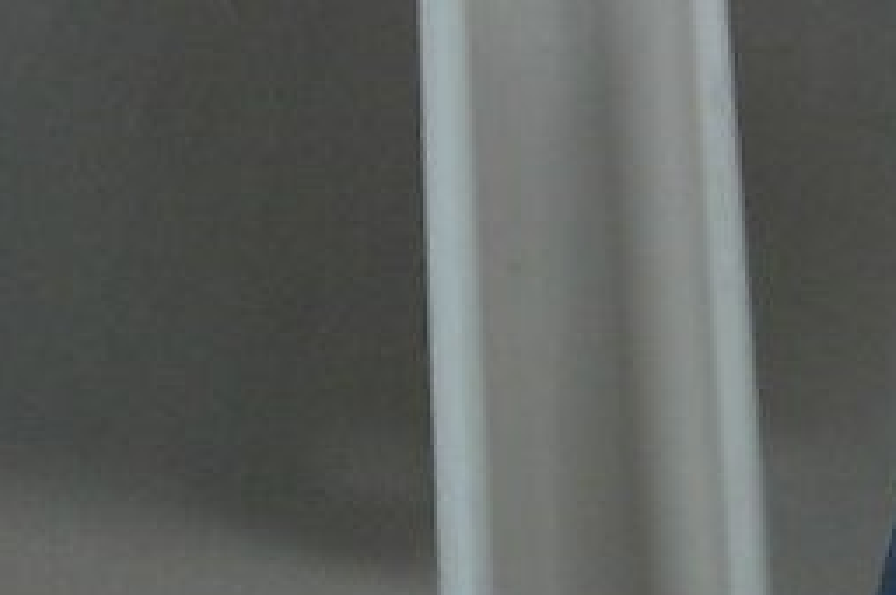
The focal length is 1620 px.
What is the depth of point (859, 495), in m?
0.249
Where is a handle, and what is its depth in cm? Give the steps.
Location: (586, 218)
Edges: (440, 431), (755, 420)
Size in the image = sqrt((755 - 440)^2 + (431 - 420)^2) = 315 px
Actual size ≈ 2.8 cm
Depth = focal length * actual size / size in the image = 1620 * 2.8 / 315 = 14.4 cm
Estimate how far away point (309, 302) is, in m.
0.248
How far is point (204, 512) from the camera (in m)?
0.250
